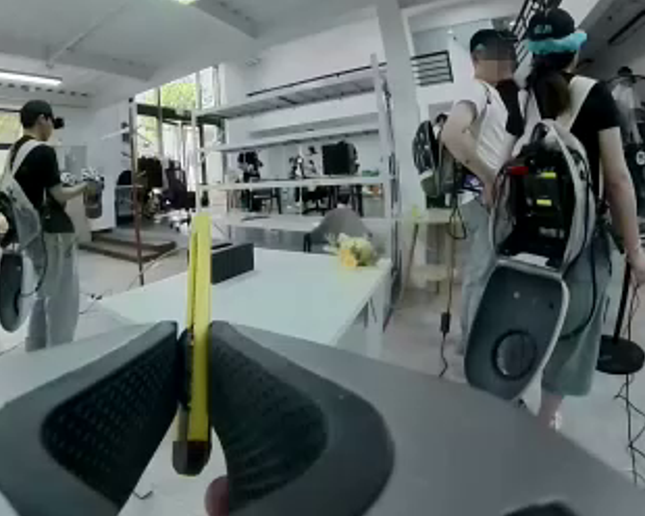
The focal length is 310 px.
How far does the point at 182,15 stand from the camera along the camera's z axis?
2.380 m

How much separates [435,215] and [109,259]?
4.204 metres

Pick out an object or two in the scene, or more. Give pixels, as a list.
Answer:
- thin yellow utility knife (196, 327)

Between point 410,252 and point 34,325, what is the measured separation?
2662 mm

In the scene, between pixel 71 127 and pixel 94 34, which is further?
pixel 71 127

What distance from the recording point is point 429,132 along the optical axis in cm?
159.8

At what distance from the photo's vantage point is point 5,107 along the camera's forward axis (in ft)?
9.493

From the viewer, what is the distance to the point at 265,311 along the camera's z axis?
0.782 meters

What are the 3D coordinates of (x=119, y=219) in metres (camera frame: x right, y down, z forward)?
(-3.751, -0.594, 5.082)

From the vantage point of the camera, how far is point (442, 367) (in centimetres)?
197.3

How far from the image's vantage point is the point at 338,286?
0.964m

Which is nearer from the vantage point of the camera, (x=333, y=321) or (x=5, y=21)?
(x=333, y=321)

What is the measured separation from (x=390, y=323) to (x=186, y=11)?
3.399m

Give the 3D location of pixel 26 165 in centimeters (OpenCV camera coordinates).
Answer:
(-135.7, -37.6, 98.7)

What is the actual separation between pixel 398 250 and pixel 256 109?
202.9 centimetres

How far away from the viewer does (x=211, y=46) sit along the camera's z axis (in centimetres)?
317.9

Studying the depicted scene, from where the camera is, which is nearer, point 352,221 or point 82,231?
point 352,221

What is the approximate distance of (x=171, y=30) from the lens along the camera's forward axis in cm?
263.5
